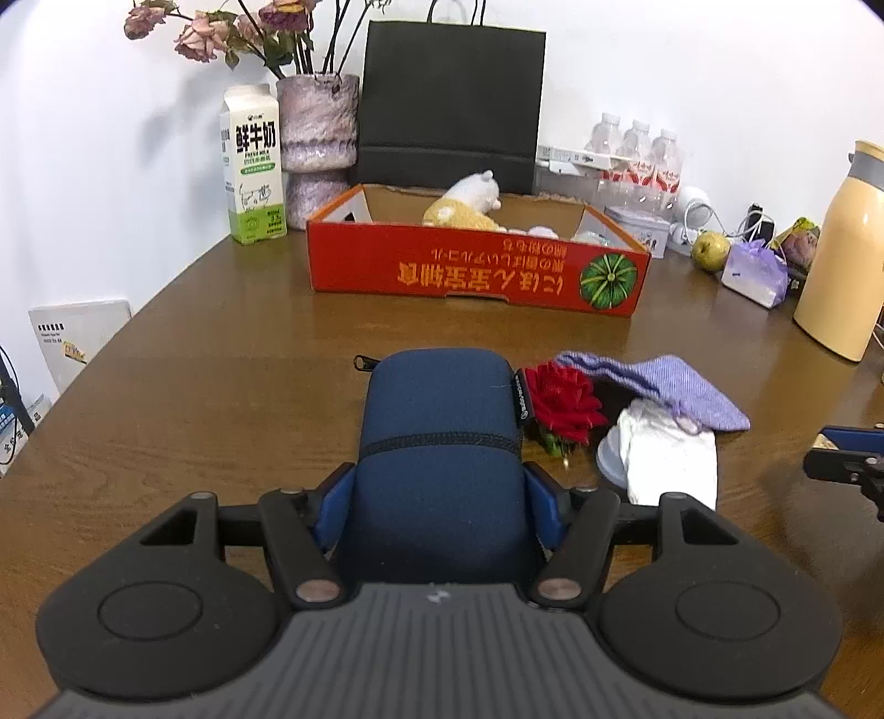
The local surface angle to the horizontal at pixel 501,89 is 89 degrees.
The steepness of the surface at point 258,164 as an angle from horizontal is 89 degrees.
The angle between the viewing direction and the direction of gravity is 57 degrees.
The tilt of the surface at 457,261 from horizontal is 88 degrees.
